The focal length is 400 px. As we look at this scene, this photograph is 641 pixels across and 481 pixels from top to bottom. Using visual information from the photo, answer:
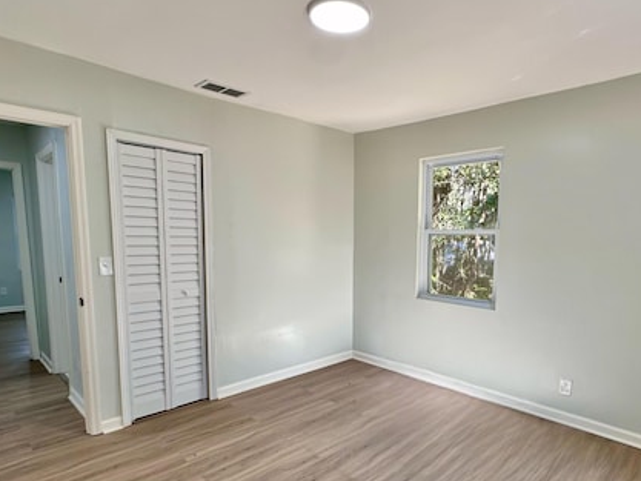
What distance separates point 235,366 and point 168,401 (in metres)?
0.57

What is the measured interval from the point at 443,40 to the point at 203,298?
8.45 feet

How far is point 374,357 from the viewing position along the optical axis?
4.22 metres

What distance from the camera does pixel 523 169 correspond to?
116 inches

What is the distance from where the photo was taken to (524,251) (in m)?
2.91

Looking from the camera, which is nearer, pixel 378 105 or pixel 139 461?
pixel 139 461

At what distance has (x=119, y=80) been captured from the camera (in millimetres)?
3071

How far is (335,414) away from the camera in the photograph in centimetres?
308

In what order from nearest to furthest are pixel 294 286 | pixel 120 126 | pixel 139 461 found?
pixel 139 461
pixel 120 126
pixel 294 286

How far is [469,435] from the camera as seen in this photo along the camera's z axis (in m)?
2.61

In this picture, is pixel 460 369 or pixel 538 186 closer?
pixel 538 186

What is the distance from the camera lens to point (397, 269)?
13.0 ft

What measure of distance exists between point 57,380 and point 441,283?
3.68 metres

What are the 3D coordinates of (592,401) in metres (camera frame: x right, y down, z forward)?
(1.94, 1.15, 2.49)

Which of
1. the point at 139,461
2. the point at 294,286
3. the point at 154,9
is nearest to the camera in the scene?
the point at 154,9

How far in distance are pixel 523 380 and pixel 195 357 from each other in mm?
2670

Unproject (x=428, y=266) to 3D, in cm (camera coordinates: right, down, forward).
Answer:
(108, 26, 378)

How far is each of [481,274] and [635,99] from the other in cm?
165

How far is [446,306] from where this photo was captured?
351 centimetres

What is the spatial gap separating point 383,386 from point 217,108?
9.06 ft

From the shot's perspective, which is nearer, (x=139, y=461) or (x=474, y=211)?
(x=139, y=461)

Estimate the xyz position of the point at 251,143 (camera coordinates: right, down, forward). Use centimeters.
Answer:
(-54, -80, 368)

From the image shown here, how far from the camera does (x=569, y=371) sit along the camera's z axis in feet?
8.59
